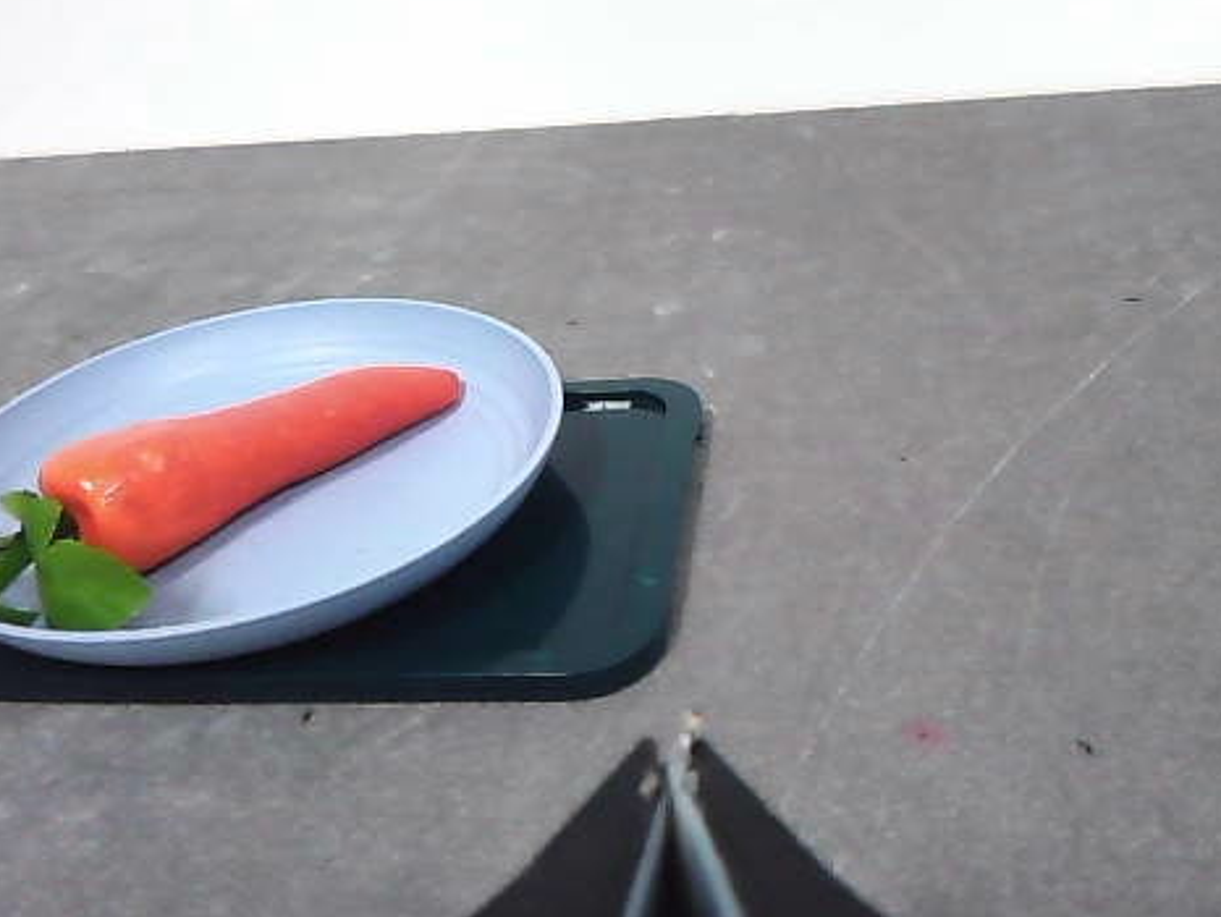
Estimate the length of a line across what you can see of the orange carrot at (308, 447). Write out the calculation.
Physical size ≈ 12.8 cm
Endpoints: (71, 516), (441, 410)
Size in the image = sqrt((441 - 71)^2 + (516 - 410)^2) = 385 px
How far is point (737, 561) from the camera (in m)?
0.352
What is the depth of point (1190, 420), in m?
0.390
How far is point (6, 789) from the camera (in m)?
0.301
